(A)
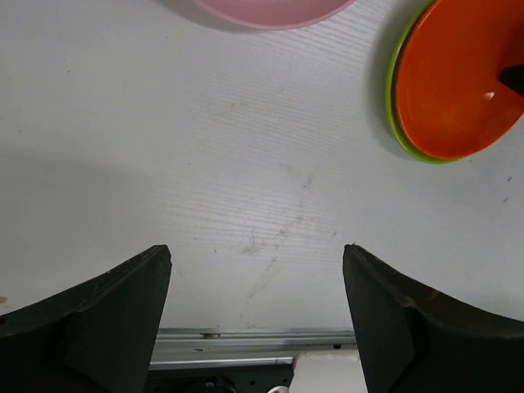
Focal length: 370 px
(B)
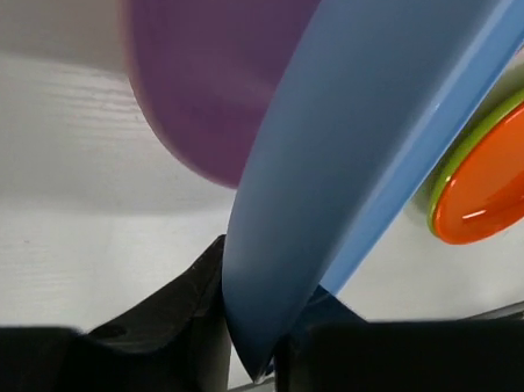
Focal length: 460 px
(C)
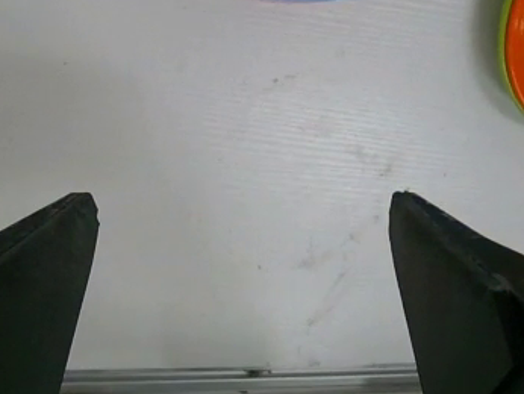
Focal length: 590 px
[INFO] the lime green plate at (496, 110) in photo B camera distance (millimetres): 264
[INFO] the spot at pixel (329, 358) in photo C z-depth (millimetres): 441
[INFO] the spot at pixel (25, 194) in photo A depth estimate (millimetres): 262
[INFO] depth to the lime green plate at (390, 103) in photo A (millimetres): 311
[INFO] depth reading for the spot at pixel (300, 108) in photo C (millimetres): 333
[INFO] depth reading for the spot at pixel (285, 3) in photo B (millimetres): 156
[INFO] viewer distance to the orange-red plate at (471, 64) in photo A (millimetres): 327
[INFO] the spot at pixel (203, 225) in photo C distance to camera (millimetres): 359
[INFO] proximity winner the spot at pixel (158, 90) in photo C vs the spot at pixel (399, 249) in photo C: spot at pixel (399, 249) in photo C
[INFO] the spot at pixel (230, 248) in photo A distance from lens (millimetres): 331
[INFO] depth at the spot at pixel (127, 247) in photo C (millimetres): 356
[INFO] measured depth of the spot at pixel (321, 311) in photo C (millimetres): 416
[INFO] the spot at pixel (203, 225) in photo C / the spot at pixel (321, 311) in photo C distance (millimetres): 113
